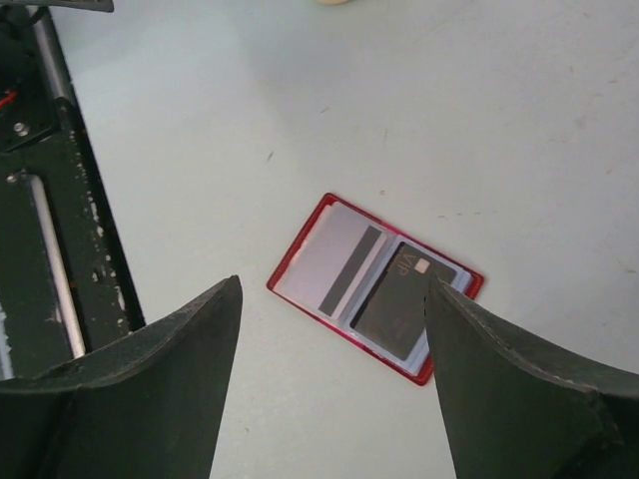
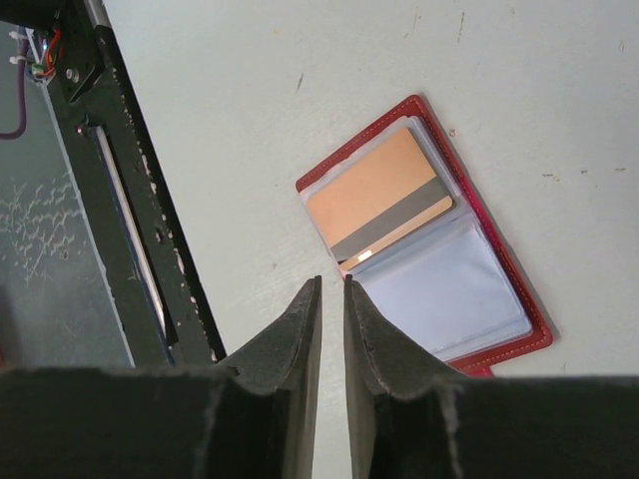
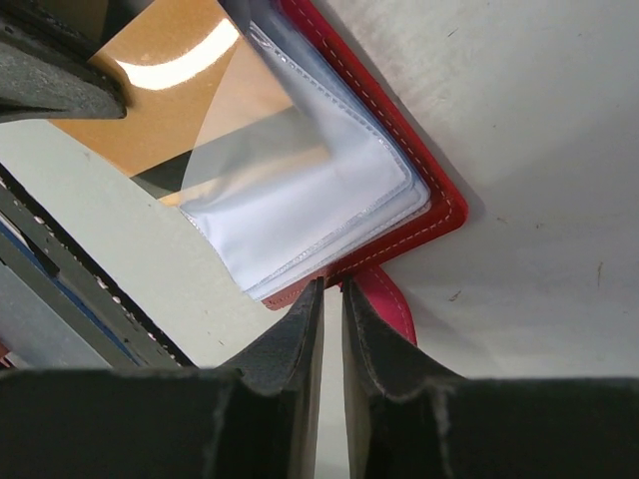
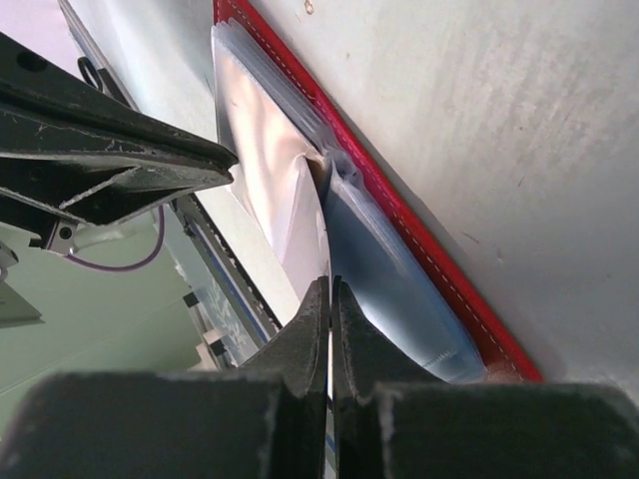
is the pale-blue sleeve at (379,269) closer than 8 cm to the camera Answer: Nope.
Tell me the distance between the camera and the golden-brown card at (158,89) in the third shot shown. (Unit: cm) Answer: 11.8 cm.
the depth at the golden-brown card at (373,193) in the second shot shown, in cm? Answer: 26.2 cm.
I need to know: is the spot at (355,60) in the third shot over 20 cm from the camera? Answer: Nope.
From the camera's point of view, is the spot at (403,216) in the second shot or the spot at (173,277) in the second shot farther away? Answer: The spot at (173,277) in the second shot.
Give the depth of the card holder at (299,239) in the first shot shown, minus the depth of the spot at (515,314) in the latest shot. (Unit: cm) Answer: 28.7 cm.
